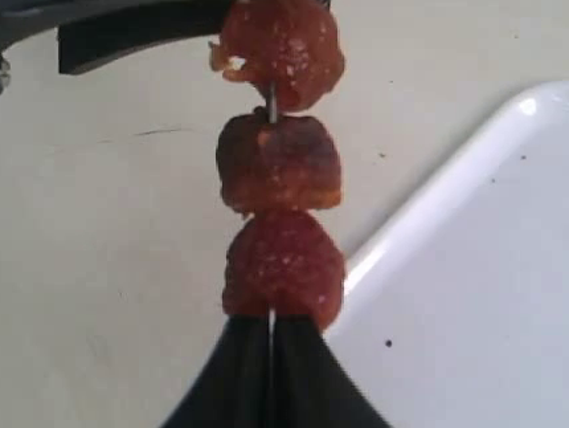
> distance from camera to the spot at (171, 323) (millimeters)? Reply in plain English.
The spot at (171, 323) sits about 380 mm away.
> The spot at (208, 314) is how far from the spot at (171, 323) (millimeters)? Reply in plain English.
Straight line: 26 mm.
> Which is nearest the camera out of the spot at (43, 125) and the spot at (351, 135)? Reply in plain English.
The nearer one is the spot at (351, 135).
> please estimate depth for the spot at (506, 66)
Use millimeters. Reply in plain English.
About 367 mm from the camera.
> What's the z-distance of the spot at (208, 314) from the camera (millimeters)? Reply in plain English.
I'd estimate 370 mm.
